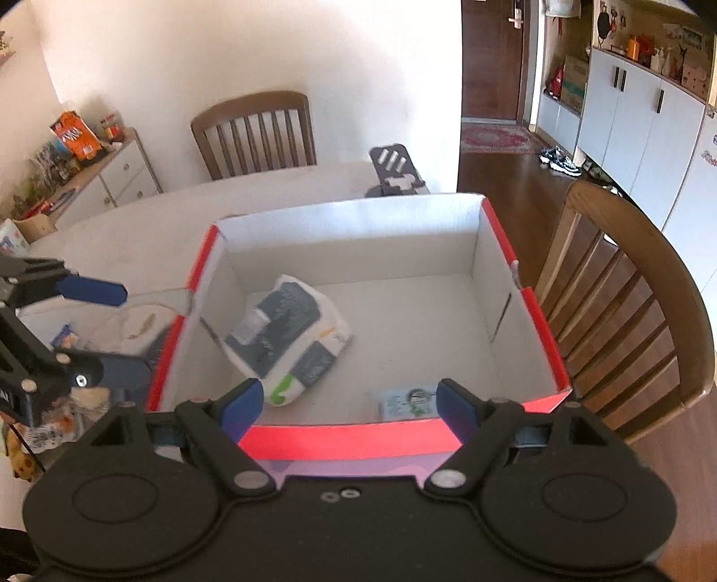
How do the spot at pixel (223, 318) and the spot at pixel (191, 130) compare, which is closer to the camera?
the spot at pixel (223, 318)
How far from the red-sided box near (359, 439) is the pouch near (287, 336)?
13.2 centimetres
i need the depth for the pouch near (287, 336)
30.5 centimetres
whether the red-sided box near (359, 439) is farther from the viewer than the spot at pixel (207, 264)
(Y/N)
N
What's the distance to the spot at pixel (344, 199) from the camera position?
51.1 centimetres
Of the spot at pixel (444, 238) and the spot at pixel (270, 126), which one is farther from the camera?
the spot at pixel (270, 126)
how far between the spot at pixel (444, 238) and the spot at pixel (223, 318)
24.6 centimetres
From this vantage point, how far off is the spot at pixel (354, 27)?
83.3 centimetres
